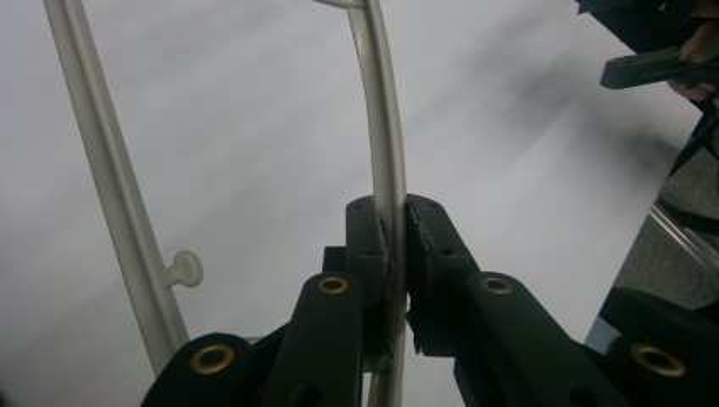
camera distance difference pixel (597, 289) vs pixel (124, 53) (millimeters) ... 40
pixel (209, 178) vs pixel (441, 66) closest ... pixel (209, 178)
distance camera to pixel (377, 109) (millimeters) ... 101
viewer distance to pixel (592, 214) (millimeters) ... 328
measured depth of pixel (535, 144) (millimeters) ... 339
distance from pixel (441, 66) to pixel (124, 53) (millimeters) ... 259
range pixel (377, 109) to pixel (535, 144) (millimeters) ... 286
